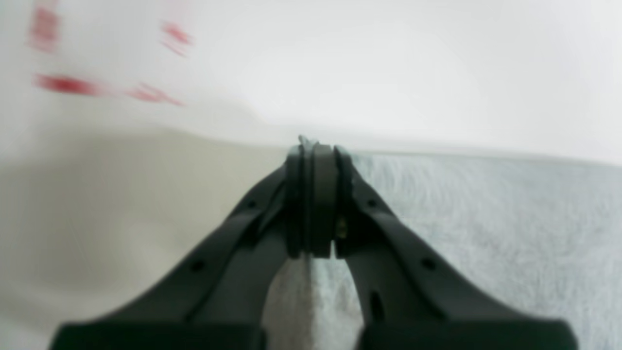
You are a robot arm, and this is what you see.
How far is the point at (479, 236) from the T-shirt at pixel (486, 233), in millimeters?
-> 6 millimeters
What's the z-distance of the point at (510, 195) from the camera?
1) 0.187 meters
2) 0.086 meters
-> 1
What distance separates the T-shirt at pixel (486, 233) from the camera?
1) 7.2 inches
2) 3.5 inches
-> 1
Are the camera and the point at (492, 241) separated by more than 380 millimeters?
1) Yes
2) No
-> 2
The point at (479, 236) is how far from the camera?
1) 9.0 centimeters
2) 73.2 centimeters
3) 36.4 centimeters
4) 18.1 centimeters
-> 4
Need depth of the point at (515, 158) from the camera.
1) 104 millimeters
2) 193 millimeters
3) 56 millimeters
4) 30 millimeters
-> 2
